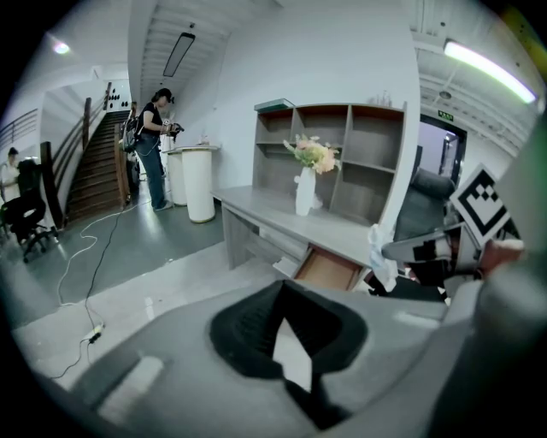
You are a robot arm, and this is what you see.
Query: In this picture, how far from the camera is the drawer at (330, 269)?
Result: around 46 cm
Query: In this picture, how far from the camera is the spot at (173, 216)?
Result: around 131 cm
Query: In this picture, how far from the camera is the white pillar at (200, 181)?
Result: around 111 cm
Query: In this picture, how far from the camera is the spot at (227, 156)?
Result: around 132 cm
Query: In this picture, how far from the camera is the spot at (285, 329)?
Result: around 69 cm
Query: In this picture, how far from the camera is the spot at (322, 182)?
Result: around 78 cm
